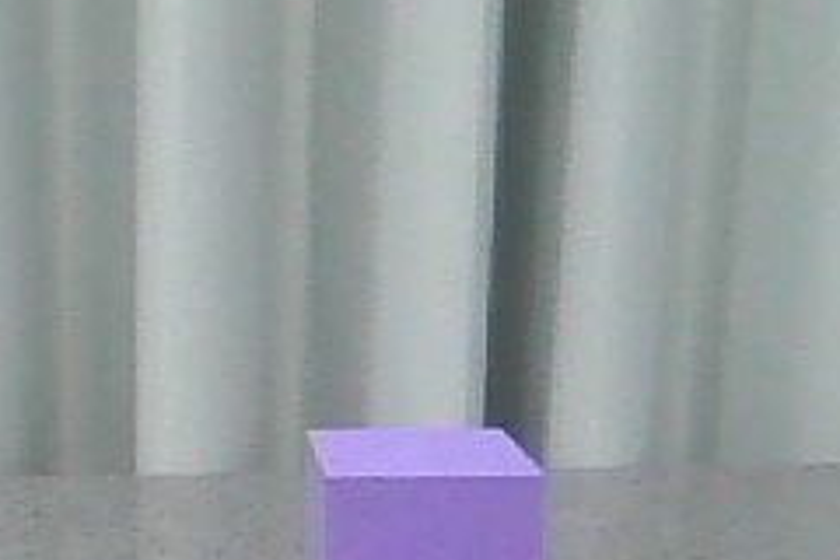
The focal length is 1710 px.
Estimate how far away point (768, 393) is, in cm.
75.2
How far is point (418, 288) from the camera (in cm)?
71.2
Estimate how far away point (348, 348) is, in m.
0.730
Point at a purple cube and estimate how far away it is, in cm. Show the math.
Pixel: (421, 512)
Edges: (309, 553), (540, 553)
Apparent size = 540 - 309 = 231 px
Actual size ≈ 6.4 cm
Distance = focal length × actual size / apparent size = 1710 × 6.4 / 231 = 47.4 cm
